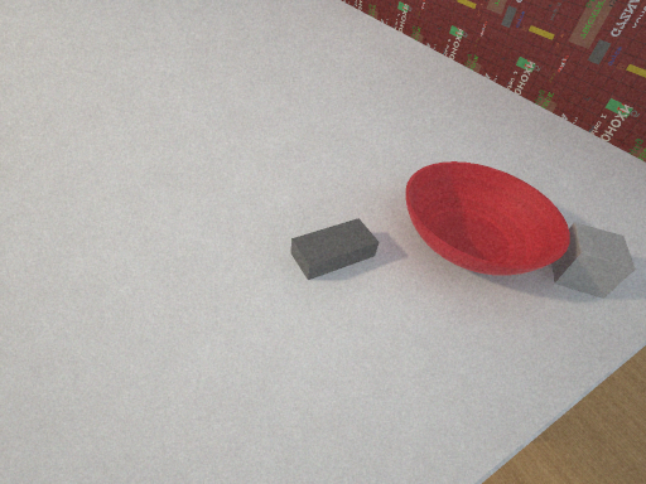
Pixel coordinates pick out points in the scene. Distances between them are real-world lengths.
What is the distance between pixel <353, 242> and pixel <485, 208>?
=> 14.4 cm.
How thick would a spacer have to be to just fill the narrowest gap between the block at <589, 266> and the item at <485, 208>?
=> 0.7 cm.
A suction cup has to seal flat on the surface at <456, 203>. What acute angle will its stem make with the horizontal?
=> 53°.
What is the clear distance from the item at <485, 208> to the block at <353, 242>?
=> 3.0 cm.
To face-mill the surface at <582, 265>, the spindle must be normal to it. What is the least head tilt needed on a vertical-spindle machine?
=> 90°.
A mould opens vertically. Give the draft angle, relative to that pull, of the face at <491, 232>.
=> 88°.
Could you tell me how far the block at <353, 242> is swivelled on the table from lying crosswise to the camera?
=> 29°.
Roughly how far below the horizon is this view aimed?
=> 45°.
